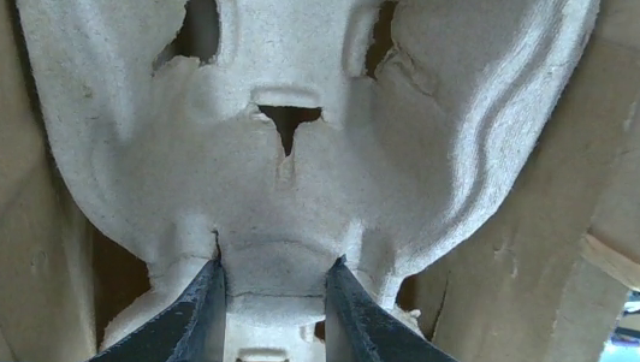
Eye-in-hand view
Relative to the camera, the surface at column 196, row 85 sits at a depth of 0.128 metres.
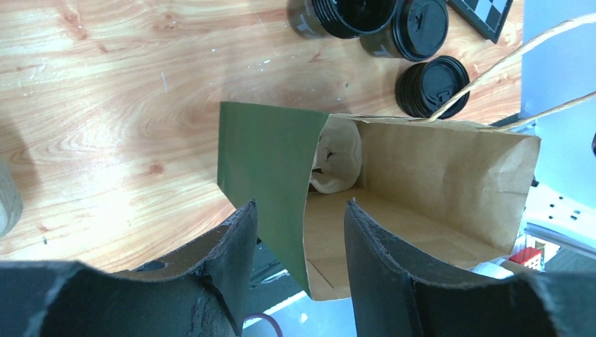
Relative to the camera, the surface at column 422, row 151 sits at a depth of 0.354 metres.
